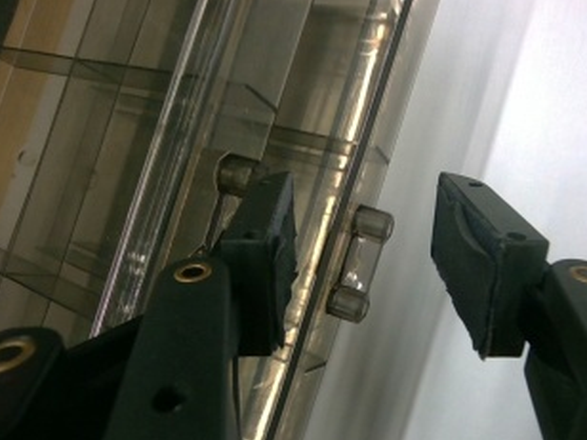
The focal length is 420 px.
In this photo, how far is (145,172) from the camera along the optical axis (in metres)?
0.10

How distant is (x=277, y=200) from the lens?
0.304 ft

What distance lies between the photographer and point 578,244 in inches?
5.73

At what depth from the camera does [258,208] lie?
91 mm

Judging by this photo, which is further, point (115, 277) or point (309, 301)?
point (309, 301)

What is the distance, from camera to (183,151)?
9.6 centimetres

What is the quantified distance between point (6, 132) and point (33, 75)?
25 millimetres

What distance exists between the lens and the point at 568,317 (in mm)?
62

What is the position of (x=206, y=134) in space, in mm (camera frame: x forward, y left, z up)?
(101, 20, 20)

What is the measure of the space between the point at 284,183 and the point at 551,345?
65 millimetres

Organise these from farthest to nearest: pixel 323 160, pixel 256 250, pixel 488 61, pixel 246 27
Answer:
pixel 488 61
pixel 323 160
pixel 246 27
pixel 256 250

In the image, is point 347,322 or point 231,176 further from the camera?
point 347,322

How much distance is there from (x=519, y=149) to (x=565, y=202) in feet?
0.09

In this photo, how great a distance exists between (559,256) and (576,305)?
0.10 m

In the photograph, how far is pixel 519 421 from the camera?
14.6 centimetres

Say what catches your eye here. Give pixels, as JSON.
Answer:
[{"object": "small clear latch", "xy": [357, 261]}]

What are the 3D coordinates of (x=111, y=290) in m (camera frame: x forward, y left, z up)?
(0.092, 0.038, -0.015)

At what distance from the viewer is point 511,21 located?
168 mm
